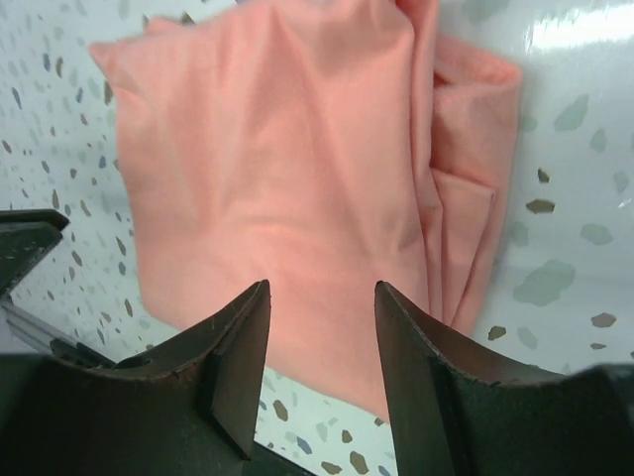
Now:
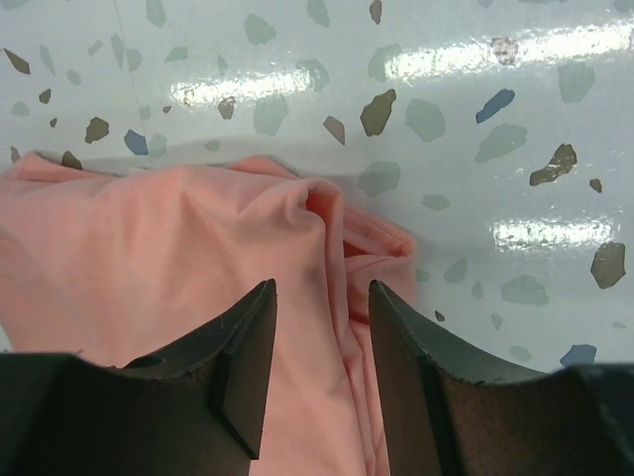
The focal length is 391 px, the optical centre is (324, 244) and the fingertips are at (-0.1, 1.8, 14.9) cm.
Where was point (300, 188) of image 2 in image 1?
out of view
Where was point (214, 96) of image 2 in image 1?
out of view
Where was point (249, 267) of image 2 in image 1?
[332, 105]
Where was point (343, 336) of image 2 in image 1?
[421, 177]
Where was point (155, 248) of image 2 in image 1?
[244, 75]
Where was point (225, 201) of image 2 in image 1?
[310, 7]
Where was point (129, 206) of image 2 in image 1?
[225, 34]
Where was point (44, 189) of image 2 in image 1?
[161, 34]
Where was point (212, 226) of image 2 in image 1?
[298, 49]
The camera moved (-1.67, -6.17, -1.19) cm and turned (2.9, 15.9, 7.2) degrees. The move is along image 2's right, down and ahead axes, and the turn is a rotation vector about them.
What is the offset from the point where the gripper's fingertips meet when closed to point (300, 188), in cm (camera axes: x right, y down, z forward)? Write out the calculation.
Match in image 1: out of view, so can't triangulate
Estimated depth ≈ 14.5 cm
Right of the camera = (x - centre x) × depth / focal length = (300 - 324) × 14.5 / 391 = -0.9 cm
Down from the camera = (y - centre y) × depth / focal length = (188 - 244) × 14.5 / 391 = -2.1 cm
From the fingertips = (right, down, depth) - fingertips = (-0.9, -2.1, 14.5) - (-0.1, 1.8, 14.9) = (-0.8, -3.9, -0.4) cm
Between the fingers? no
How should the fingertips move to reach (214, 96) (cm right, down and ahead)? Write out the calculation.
Match in image 1: out of view, so can't triangulate
Estimated depth ≈ 18.3 cm
Right of the camera = (x - centre x) × depth / focal length = (214 - 324) × 18.3 / 391 = -5.1 cm
Down from the camera = (y - centre y) × depth / focal length = (96 - 244) × 18.3 / 391 = -6.9 cm
From the fingertips = (right, down, depth) - fingertips = (-5.1, -6.9, 18.3) - (-0.1, 1.8, 14.9) = (-5.0, -8.7, 3.4) cm
Between the fingers? no
